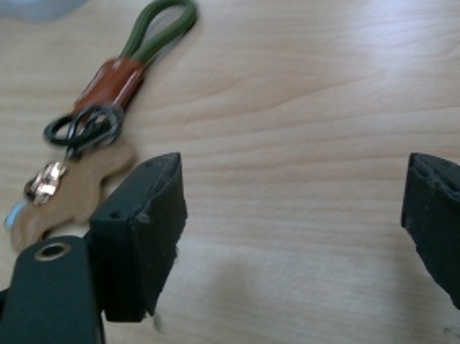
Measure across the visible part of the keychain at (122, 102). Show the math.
Actual size ≈ 14.8 cm
Edges: (13, 240), (195, 11)
Size in pixels = √((195 - 13)² + (240 - 11)²) = 293 px
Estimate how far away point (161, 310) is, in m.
0.114
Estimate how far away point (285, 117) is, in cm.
15.3
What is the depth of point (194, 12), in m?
0.207
